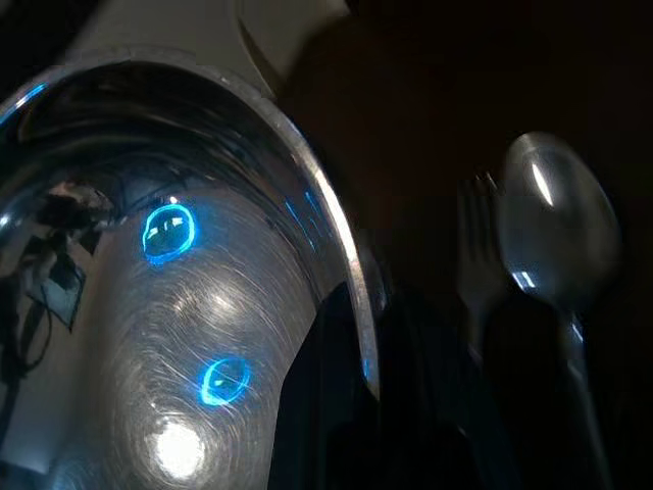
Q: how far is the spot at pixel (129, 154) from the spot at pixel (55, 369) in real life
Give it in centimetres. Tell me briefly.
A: Going straight from the spot at pixel (55, 369) to the spot at pixel (129, 154) covers 8.2 cm.
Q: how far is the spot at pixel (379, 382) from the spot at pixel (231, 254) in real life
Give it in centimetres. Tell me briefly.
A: Going straight from the spot at pixel (231, 254) to the spot at pixel (379, 382) covers 7.9 cm.
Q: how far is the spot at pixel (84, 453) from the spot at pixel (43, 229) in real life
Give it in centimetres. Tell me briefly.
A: Going straight from the spot at pixel (43, 229) to the spot at pixel (84, 453) covers 8.2 cm.
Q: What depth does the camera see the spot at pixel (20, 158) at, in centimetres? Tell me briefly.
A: The spot at pixel (20, 158) sits 14.1 cm from the camera.
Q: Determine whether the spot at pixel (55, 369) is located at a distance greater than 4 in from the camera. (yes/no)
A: Yes.
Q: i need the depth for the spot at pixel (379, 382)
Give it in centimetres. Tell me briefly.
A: The range from the camera to the spot at pixel (379, 382) is 7.3 cm.
